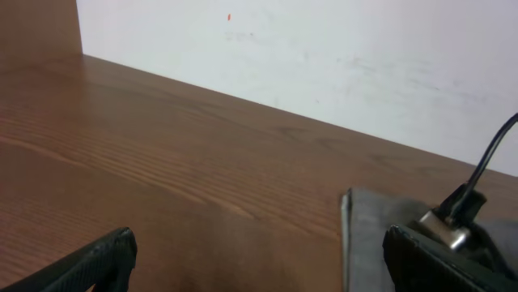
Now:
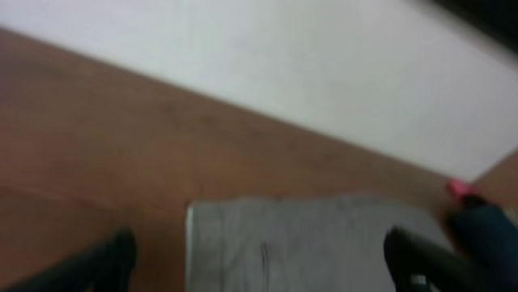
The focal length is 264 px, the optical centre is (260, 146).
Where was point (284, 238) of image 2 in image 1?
hidden
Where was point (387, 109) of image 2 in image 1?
out of view
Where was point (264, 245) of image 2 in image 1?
hidden
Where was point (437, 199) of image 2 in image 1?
out of view
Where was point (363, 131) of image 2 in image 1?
out of view
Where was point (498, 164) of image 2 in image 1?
out of view
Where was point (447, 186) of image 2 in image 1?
out of view
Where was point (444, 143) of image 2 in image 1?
out of view
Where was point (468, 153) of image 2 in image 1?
out of view
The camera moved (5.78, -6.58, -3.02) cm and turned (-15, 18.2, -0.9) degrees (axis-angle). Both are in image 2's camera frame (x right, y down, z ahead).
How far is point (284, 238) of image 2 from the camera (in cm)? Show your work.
Same point in image 1: hidden, so can't triangulate
Depth by eye ≈ 32.9 cm
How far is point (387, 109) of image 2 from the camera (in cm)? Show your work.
Same point in image 1: out of view, so can't triangulate
Depth by eye ≈ 51.6 cm
